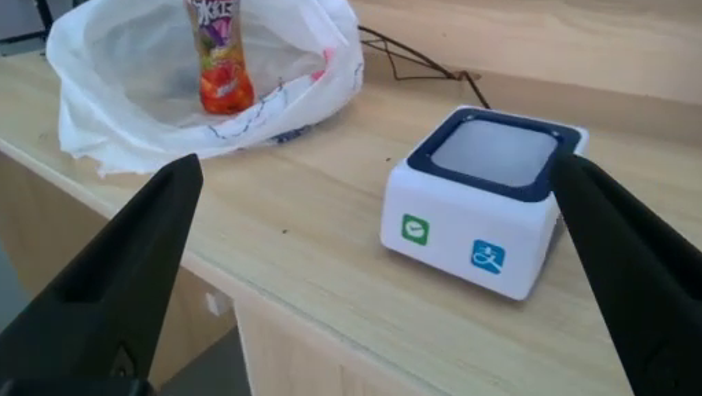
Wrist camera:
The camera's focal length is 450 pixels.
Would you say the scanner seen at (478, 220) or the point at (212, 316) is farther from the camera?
point at (212, 316)
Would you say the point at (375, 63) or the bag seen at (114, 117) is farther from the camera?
point at (375, 63)
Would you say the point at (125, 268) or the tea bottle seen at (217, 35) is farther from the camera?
tea bottle seen at (217, 35)
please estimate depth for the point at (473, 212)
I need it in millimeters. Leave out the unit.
264
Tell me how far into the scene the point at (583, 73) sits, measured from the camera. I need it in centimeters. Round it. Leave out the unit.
58
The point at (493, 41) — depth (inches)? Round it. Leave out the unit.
25
